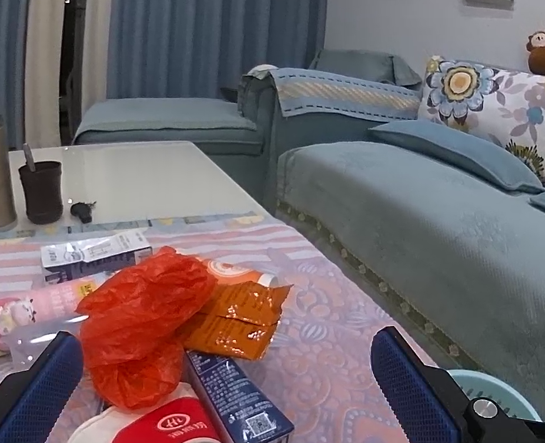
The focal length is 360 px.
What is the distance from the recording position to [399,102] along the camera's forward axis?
1.401 m

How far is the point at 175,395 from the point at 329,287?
0.834 feet

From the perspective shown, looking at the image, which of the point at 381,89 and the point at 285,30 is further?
the point at 285,30

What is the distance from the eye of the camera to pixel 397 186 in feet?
2.781

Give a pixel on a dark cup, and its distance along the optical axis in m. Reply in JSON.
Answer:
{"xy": [40, 190], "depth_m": 0.494}

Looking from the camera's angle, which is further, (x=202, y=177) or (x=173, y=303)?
(x=202, y=177)

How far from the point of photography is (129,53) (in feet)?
6.478

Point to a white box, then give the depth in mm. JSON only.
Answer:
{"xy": [93, 252], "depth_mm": 385}

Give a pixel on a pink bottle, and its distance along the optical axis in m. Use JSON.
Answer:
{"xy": [23, 315], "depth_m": 0.243}

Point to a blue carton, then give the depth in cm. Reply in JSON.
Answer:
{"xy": [240, 409], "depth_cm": 19.4}

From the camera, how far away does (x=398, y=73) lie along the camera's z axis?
1757 mm

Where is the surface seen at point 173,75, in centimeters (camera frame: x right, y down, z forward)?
(-62.1, -95.1, 214.9)

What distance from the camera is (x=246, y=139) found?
4.540ft

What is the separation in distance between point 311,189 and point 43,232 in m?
0.794

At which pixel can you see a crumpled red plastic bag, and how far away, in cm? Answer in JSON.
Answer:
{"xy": [140, 321], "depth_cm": 20.2}

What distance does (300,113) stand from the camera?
1216 millimetres

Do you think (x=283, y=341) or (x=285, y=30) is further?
(x=285, y=30)

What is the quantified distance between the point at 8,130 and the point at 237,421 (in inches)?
92.79

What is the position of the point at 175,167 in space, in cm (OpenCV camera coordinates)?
(-24.0, -13.7, 87.6)

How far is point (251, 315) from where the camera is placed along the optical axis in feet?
0.822

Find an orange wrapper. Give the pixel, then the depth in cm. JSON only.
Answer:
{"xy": [234, 321], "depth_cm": 24.9}

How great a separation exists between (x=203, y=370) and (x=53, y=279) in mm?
232

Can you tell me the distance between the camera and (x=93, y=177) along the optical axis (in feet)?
2.463
